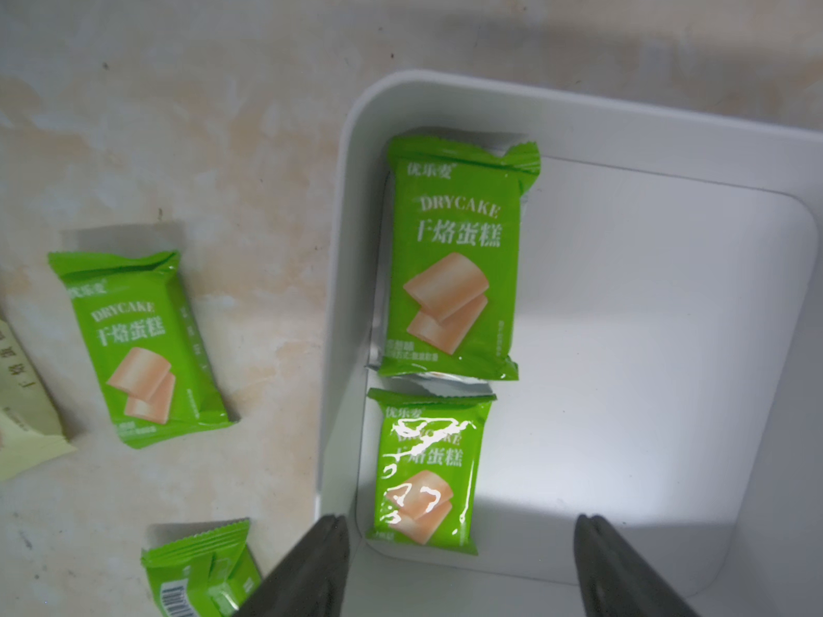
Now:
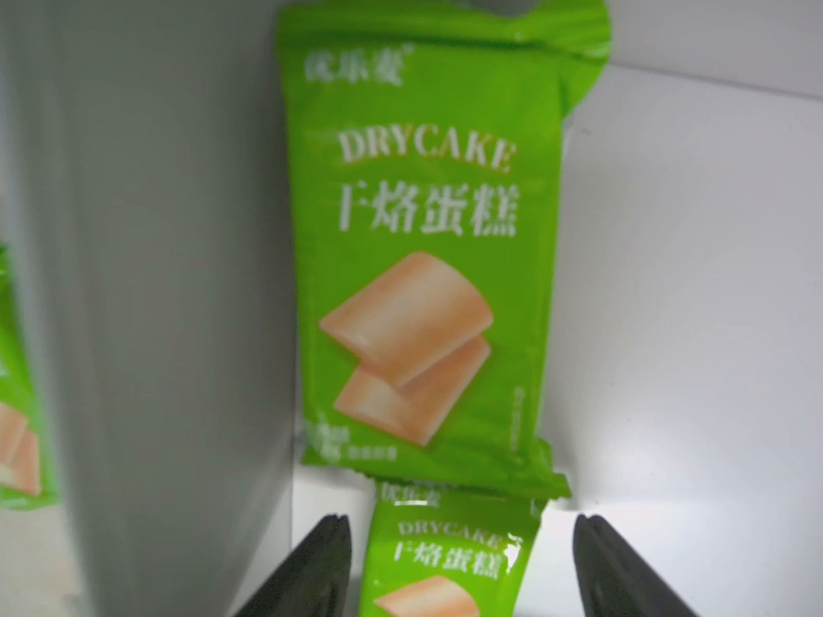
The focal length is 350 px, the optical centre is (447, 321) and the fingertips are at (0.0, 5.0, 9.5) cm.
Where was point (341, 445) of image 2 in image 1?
[408, 352]
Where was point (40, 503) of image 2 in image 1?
[164, 432]
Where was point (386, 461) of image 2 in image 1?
[431, 361]
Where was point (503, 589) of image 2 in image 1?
[466, 472]
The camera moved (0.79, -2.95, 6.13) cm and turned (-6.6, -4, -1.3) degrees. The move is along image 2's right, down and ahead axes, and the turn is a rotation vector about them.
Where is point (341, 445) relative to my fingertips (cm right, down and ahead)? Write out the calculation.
Match in image 1: (408, 352)
Lens distortion: small
With the camera's turn undone = (408, 352) rotated by (6.6, 4, 1.3) degrees = (432, 311)
Shift in y = 311 − 445 = -134 px
Pixels from centre = 311 − 321 = -10 px
Depth = (focal length × move down − pixels from centre × move ahead) / shift = (350 × (-2.95) − (-10) × 6.13) / (-134) = (-1032.5 − (-61.3)) / (-134) = -971.2 / (-134) = 7.2 cm
Right of the camera ≈ -2.2 cm
Down from the camera ≈ 2.4 cm
From the fingertips = (right, down, depth) − fingertips = (-2.2, 2.4, 7.2) − (0.0, 5.0, 9.5) = (-2.2, -2.6, -2.3) cm
Between the fingers? no
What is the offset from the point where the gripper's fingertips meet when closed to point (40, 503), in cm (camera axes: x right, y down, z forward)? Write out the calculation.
Match in image 1: (164, 432)
Lens distortion: small
With the camera's turn undone = (164, 432) rotated by (6.6, 4, 1.3) degrees = (207, 379)
Shift in x = 207 − 40 = 167 px
Pixels from centre = 207 − 447 = -240 px
Depth = (focal length × move right − pixels from centre × move ahead) / shift = (350 × 0.79 − (-240) × 6.13) / 167 = (276.5 − (-1471.2)) / 167 = 1747.7 / 167 = 10.5 cm
Right of the camera ≈ -12.3 cm
Down from the camera ≈ 5.1 cm
From the fingertips = (right, down, depth) − fingertips = (-12.3, 5.1, 10.5) − (0.0, 5.0, 9.5) = (-12.3, 0.1, 1.0) cm
Between the fingers? no
